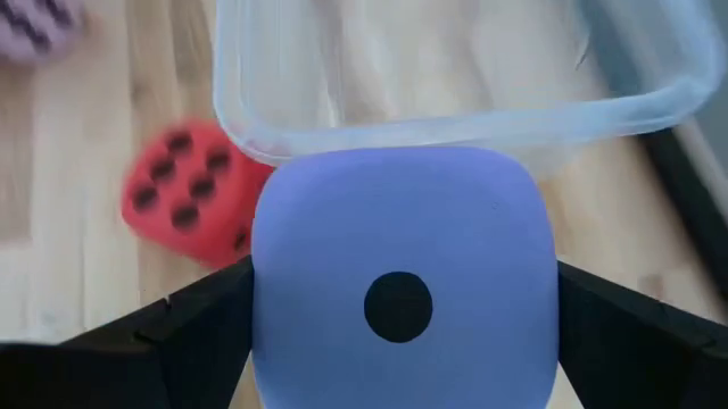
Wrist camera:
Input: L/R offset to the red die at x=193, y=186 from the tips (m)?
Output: Best guess: 0.11 metres left.
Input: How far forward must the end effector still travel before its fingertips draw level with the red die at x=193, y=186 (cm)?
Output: The red die at x=193, y=186 is 11 centimetres ahead.
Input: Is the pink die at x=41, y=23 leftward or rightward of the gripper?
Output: I'm going with left.
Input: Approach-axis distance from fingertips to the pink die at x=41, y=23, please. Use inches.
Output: Around 11 inches to go.
